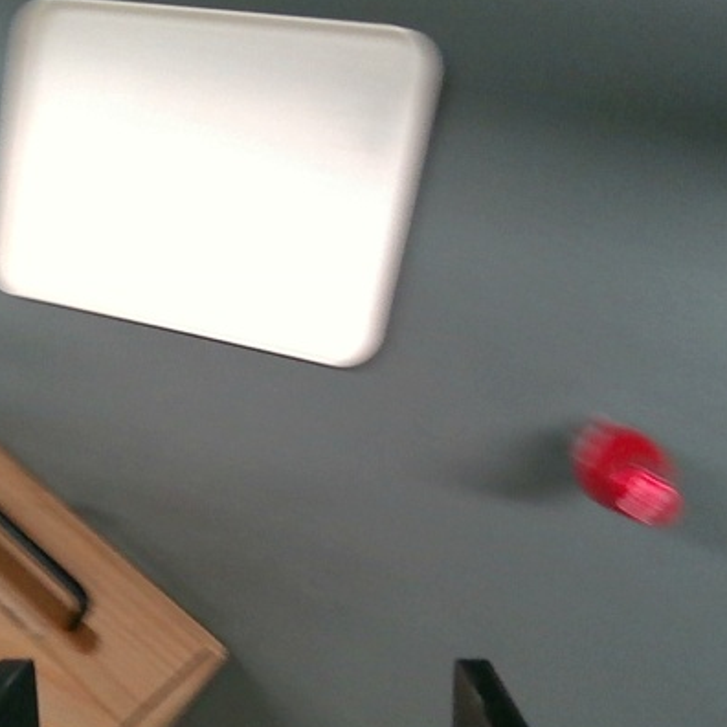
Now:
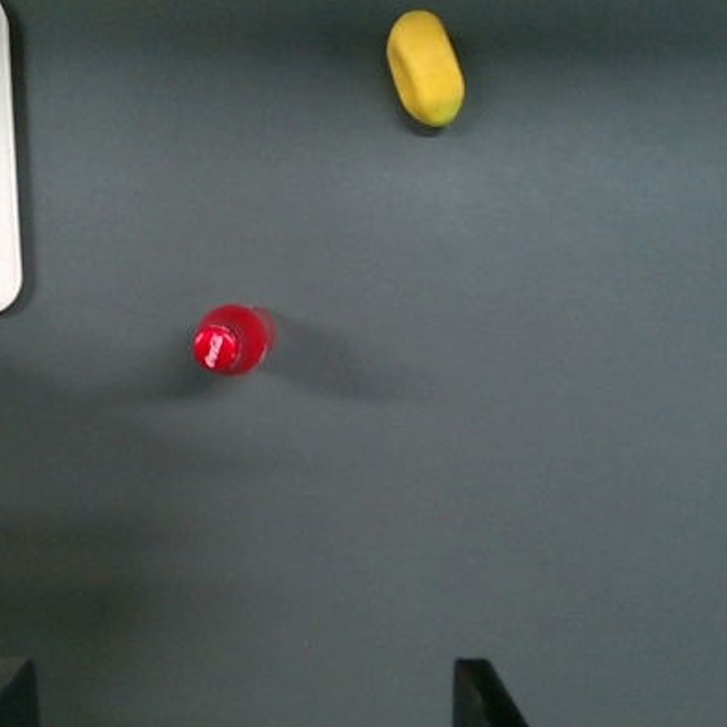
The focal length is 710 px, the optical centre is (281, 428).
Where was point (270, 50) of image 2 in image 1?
out of view
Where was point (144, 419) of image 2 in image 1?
[468, 510]
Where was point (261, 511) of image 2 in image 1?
[572, 641]
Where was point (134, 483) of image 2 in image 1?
[438, 573]
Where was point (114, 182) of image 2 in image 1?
[505, 257]
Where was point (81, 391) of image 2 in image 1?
[408, 465]
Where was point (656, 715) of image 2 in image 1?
out of view
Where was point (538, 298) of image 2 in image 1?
out of view
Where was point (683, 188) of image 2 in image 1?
out of view
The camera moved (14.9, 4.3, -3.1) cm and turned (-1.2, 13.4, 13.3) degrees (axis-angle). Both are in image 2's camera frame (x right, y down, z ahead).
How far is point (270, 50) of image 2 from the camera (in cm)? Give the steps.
Same point in image 1: out of view, so can't triangulate
Depth ≈ 57.7 cm
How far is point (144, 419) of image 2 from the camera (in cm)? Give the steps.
Same point in image 1: (468, 510)
Lens distortion: small
Corrected for the turn = (468, 510) rotated by (1.2, -13.4, -13.3) degrees = (311, 468)
Shift in x = 311 − 144 = 167 px
Pixels from centre = 311 − 281 = 30 px
Depth = (focal length × move right − pixels from centre × move ahead) / shift = (710 × 14.9 − 30 × (-3.1)) / 167 = (10579 − (-93)) / 167 = 10672 / 167 = 63.9 cm
